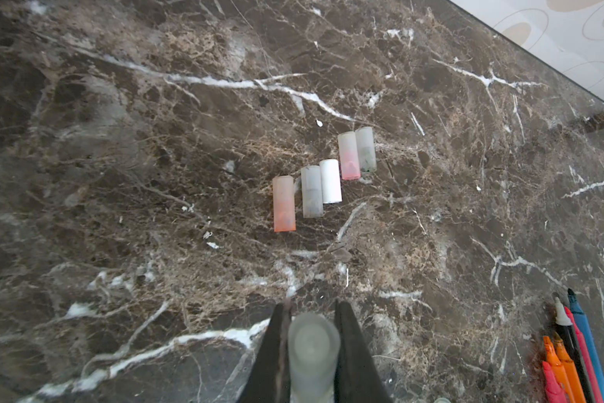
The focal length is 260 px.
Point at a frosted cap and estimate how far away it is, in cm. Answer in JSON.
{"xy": [314, 348], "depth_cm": 7.0}
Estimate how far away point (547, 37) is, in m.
0.454
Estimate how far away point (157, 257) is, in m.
0.153
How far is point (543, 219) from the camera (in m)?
0.344
